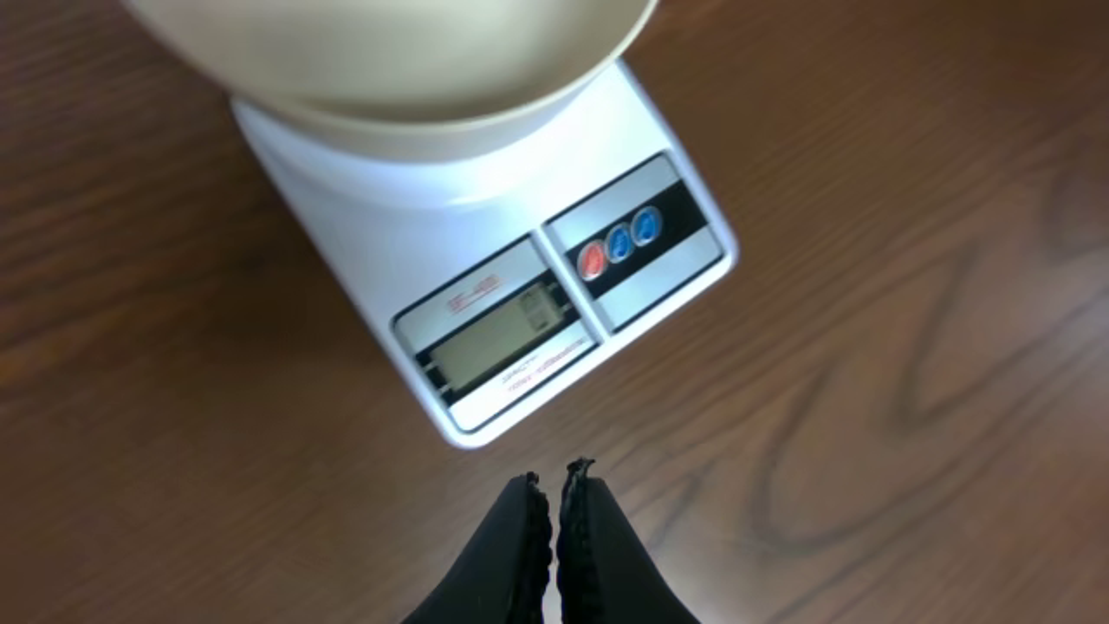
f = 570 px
**Question:** Report x, y, z in inches for the display, relative to the camera, with axes x forward, y right, z down.
**Answer:** (9.0, -0.5, 0.1)

